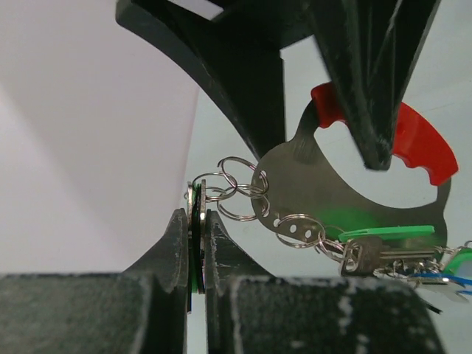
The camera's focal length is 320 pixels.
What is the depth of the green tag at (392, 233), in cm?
15.8
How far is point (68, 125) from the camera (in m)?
0.716
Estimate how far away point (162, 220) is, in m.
0.819
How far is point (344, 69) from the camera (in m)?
0.120
